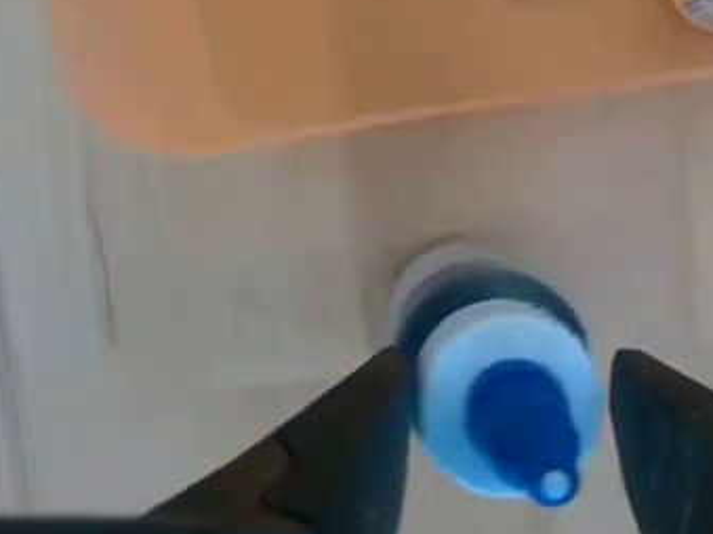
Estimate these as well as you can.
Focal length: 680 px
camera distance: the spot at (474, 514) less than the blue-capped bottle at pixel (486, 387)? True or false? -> false
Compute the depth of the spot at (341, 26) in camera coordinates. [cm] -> 18.1cm
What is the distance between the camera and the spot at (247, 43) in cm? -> 18.3cm
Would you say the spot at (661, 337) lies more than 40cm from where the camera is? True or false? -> false
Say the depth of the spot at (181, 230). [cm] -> 19.1cm
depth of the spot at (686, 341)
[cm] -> 18.6cm
